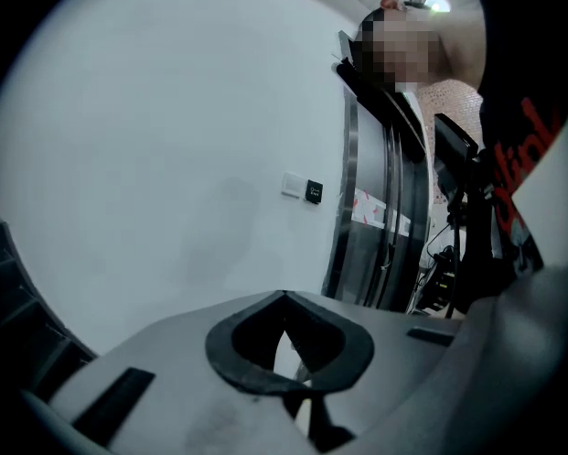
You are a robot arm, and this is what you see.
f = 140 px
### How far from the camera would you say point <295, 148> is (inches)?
20.9 in

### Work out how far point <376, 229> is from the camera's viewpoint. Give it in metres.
1.174 m

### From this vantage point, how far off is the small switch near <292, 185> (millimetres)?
545 mm

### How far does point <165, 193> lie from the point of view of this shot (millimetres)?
349 mm

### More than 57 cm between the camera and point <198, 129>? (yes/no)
no

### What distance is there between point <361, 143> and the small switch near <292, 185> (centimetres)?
89.7 cm

